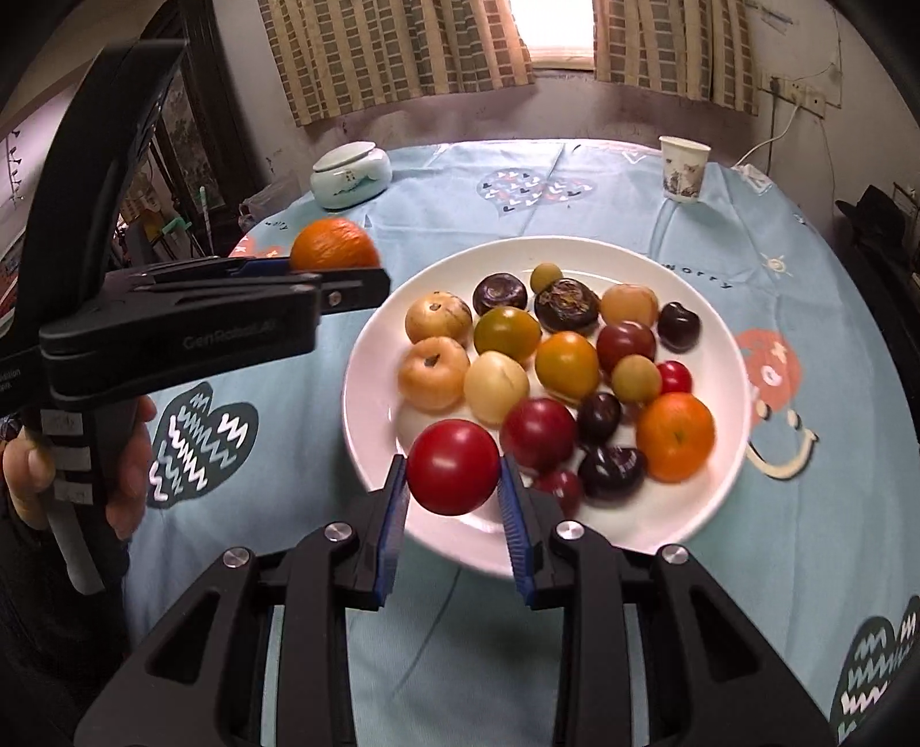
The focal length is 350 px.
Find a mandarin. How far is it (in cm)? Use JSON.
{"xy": [330, 242], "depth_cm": 14.3}
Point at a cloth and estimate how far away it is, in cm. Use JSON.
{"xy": [442, 670], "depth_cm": 12.9}
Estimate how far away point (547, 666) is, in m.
0.123
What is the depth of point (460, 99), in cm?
88.0
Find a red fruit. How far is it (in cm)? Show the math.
Position in the image: (455, 462)
Edges: (453, 419), (453, 515)
Apparent size = 515 - 419 = 96 px
Physical size ≈ 3.1 cm
Depth = focal length * physical size / apparent size = 350 * 3.1 / 96 = 11.3 cm
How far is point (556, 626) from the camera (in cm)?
13.6
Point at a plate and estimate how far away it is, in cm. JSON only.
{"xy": [381, 426], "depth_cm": 21.2}
